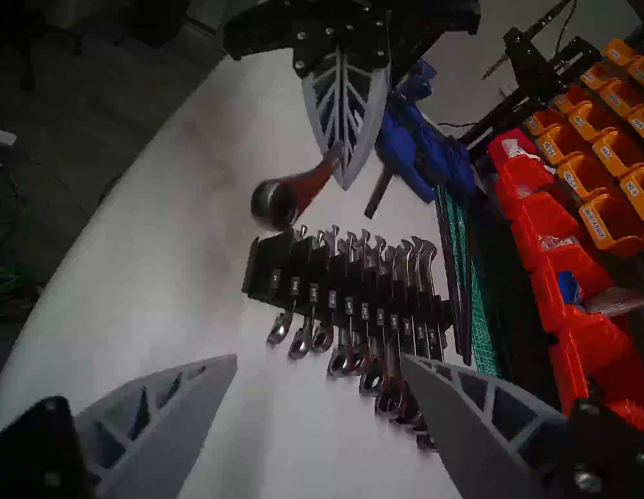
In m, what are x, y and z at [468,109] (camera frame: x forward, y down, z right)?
(2.020, -0.933, 0.964)

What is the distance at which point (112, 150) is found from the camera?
124.9 centimetres

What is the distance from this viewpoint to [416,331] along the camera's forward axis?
0.312 m

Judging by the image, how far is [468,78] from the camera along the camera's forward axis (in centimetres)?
192.3

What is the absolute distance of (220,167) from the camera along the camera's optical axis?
0.312 metres

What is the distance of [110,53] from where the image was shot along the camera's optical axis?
5.029 ft

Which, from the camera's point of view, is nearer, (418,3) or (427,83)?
(418,3)

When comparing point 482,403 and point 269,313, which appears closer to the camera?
point 482,403

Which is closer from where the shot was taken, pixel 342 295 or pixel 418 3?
pixel 418 3

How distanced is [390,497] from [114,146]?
1.544 m

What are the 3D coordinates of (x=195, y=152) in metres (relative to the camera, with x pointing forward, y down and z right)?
(0.305, -0.096, -0.124)

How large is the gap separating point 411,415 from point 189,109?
1.234 ft

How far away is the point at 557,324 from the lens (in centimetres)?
32.8

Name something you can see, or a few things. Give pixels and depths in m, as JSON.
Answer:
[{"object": "rack", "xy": [342, 292], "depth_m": 0.279}]

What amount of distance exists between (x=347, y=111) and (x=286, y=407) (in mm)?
201

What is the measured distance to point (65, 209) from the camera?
1.019 meters

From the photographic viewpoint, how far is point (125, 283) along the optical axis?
0.206 meters

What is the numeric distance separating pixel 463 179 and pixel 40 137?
1514mm
